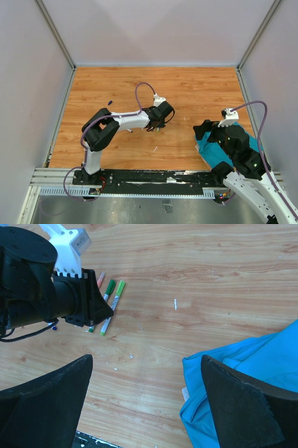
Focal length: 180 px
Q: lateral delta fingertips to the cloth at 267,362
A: 7.2 in right
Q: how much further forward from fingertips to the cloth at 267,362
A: about 2.3 in
